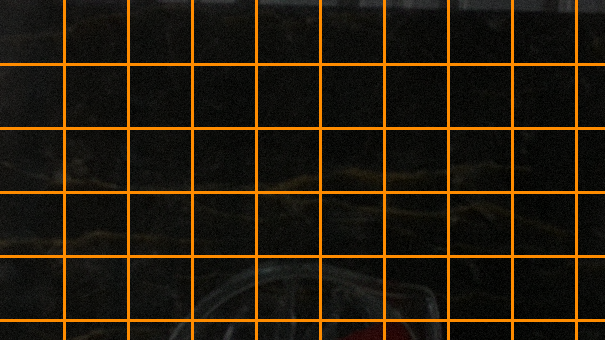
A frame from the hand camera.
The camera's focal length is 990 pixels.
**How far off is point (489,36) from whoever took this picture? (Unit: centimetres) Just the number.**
39.1

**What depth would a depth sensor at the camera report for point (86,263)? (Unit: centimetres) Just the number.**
38.0

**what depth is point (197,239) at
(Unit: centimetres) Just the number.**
38.2

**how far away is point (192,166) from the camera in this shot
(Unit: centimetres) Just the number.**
38.4

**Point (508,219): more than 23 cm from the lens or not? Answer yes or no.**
Yes.

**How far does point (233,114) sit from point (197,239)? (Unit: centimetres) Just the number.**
5.0

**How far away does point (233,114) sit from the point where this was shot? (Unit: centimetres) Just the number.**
38.6

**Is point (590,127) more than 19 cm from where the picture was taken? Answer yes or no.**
Yes.

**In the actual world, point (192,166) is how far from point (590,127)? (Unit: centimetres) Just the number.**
15.4

